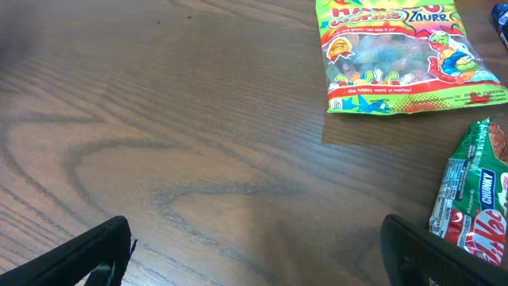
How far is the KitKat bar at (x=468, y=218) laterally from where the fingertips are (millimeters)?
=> Right by 131 mm
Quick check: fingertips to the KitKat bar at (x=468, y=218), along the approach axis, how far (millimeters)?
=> 50 mm
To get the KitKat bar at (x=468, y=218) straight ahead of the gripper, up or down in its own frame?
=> Down
